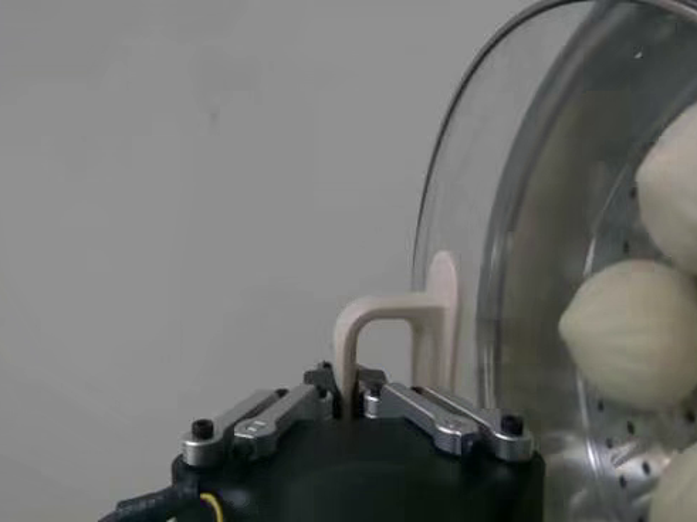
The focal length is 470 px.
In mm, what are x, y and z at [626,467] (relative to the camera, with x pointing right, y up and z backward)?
(162, -121, -280)

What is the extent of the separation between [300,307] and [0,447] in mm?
375

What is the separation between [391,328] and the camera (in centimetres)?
49.8

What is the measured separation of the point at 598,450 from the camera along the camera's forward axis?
1.004 ft

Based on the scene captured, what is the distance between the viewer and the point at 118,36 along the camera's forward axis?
18.16 inches

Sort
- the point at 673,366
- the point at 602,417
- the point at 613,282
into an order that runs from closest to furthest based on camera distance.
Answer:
1. the point at 673,366
2. the point at 613,282
3. the point at 602,417

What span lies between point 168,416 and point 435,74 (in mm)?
455

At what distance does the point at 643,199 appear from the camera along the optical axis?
0.22m

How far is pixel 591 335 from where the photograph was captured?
0.822 ft

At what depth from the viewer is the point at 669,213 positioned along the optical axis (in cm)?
20.3

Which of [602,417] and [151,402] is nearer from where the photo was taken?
[602,417]

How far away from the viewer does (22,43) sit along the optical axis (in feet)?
1.50

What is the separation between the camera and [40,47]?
0.46 metres

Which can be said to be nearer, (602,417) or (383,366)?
(602,417)

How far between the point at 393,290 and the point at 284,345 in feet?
0.42

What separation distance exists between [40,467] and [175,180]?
35.7cm

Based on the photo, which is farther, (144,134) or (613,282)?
(144,134)

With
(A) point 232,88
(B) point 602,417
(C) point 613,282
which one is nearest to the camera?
(C) point 613,282

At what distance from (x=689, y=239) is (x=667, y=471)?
0.10 m

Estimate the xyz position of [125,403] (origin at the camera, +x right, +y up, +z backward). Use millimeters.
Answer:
(-245, -156, -492)

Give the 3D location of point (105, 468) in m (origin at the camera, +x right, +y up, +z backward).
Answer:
(-0.271, -0.232, -0.498)

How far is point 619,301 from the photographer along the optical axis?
244mm

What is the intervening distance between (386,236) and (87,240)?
0.32m
